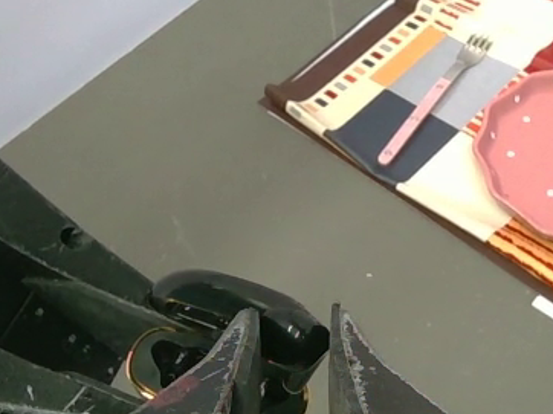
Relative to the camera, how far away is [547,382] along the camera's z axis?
1.323 feet

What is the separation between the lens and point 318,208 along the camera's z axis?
20.85 inches

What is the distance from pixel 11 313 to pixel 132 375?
0.188ft

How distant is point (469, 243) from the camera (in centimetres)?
48.0

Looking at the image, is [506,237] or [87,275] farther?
[506,237]

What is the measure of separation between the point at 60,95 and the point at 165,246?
0.30 metres

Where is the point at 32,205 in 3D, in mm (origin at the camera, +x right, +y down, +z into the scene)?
(-75, 0, 190)

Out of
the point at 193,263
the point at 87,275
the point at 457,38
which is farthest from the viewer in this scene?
the point at 457,38

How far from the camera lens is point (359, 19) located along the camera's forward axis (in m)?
0.67

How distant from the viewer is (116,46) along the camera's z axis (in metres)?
0.76

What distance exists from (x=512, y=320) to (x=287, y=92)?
0.32 meters

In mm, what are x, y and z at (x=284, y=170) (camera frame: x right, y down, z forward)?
(9, -33, 562)

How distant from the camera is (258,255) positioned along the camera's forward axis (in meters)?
0.51

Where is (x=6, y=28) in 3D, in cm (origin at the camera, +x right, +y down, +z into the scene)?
(-28.1, -18.6, 65.4)

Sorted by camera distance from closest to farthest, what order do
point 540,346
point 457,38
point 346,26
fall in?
point 540,346
point 457,38
point 346,26

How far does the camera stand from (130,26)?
29.70 inches

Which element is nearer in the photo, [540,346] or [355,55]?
[540,346]

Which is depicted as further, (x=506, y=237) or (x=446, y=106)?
(x=446, y=106)

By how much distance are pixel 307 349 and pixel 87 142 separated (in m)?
0.52

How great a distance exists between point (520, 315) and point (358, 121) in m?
0.24

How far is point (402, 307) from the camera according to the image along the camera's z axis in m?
0.46

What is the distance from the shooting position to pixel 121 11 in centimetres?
73.7

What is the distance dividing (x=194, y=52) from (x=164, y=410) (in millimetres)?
639
